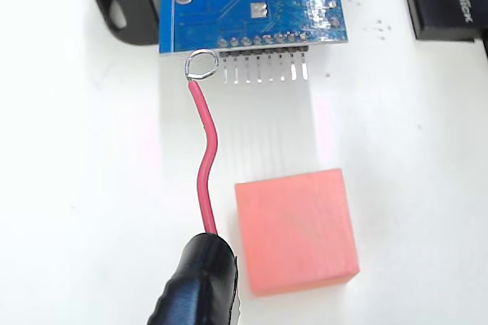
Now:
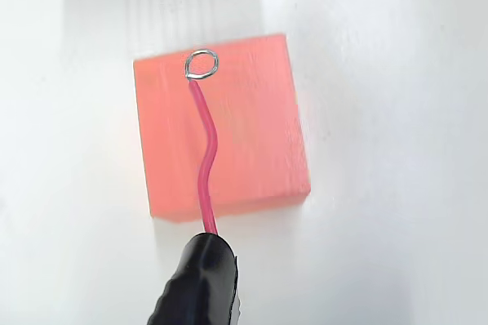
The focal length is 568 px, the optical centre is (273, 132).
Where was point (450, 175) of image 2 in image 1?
[441, 264]
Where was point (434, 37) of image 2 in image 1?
[430, 166]
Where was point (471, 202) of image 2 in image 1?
[456, 281]
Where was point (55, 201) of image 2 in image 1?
[156, 286]
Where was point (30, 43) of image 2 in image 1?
[129, 168]
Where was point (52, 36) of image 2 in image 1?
[148, 163]
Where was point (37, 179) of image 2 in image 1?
[140, 270]
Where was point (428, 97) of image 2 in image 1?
[425, 210]
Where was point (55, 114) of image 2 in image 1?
[154, 223]
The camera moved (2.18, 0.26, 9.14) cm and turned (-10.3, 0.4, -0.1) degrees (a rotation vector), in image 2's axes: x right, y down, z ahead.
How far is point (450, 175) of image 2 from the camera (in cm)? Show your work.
In image 1: (441, 264)
Lens distortion: too large to triangulate
Depth ≈ 21.3 cm
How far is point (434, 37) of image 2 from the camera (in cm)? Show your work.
In image 1: (430, 166)
Lens distortion: too large to triangulate
Depth ≈ 22.3 cm
